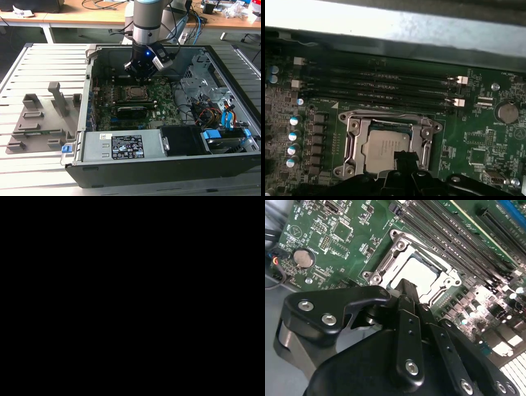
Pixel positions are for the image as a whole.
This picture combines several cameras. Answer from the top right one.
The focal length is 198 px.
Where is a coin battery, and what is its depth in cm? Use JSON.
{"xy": [507, 111], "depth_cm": 19.3}
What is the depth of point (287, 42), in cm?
18.2
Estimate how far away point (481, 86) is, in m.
0.197
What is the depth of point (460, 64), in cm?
19.2
